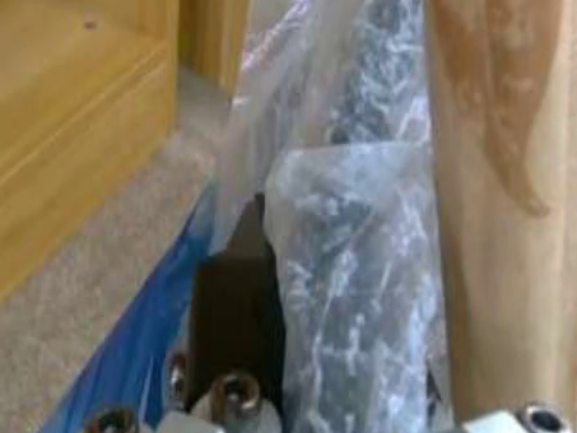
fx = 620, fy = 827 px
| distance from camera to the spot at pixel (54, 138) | 19.7 inches. |
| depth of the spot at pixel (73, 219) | 21.9 inches. |
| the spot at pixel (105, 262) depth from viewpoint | 21.6 inches. |
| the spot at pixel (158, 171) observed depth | 24.8 inches. |
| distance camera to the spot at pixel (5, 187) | 18.4 inches. |
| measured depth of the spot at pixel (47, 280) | 20.7 inches. |
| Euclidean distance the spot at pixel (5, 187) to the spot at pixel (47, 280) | 3.3 inches. |
